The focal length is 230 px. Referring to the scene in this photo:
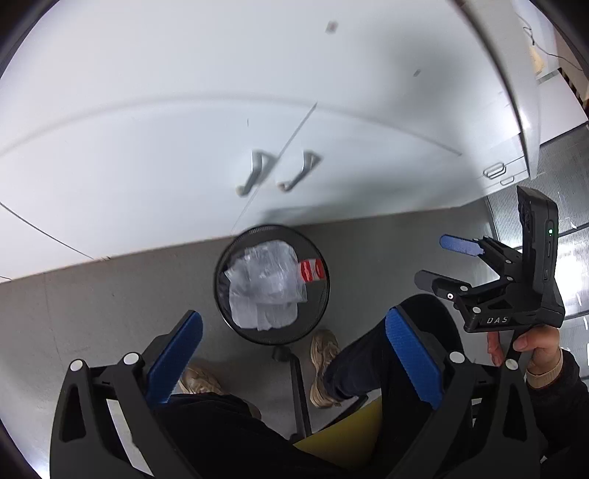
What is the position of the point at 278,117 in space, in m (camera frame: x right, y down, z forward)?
(-0.014, -0.115, 0.181)

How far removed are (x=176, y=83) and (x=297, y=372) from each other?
0.679 metres

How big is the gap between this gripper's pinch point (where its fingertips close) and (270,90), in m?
0.150

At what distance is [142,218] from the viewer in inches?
12.52

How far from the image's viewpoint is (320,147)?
10.03 inches

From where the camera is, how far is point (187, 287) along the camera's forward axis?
596 millimetres

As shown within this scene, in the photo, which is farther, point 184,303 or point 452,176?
point 184,303

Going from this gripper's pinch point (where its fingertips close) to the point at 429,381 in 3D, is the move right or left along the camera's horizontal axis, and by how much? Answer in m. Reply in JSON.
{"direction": "right", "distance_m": 0.048}

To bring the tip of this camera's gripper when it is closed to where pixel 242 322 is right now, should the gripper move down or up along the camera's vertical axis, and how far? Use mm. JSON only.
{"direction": "down", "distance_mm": 150}

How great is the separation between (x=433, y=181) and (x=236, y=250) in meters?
0.517

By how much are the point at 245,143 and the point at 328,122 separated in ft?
0.283

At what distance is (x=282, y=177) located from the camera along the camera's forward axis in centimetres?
31.9

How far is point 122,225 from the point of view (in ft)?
1.031

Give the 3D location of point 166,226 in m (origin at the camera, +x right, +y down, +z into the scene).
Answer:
(-0.255, -0.039, 0.402)

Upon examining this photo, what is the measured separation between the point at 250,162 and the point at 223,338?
0.531 metres

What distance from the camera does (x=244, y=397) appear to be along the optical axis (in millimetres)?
574

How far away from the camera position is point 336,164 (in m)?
0.313

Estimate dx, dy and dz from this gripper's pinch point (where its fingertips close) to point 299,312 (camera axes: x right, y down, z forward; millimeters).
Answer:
(11, 128, 406)

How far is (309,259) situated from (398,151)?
0.302 metres

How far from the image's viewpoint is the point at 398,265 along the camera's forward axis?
0.933m

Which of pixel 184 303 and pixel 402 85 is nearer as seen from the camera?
pixel 402 85

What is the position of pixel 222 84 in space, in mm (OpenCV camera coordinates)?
(-48, -108, 120)

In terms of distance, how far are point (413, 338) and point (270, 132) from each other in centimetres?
20.7

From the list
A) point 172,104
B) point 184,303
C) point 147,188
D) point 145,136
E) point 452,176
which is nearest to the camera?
point 172,104

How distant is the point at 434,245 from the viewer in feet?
3.627

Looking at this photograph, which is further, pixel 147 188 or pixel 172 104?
pixel 147 188

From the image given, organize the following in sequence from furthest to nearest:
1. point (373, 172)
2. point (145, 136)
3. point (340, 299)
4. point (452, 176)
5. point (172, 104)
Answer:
point (340, 299) → point (452, 176) → point (373, 172) → point (145, 136) → point (172, 104)
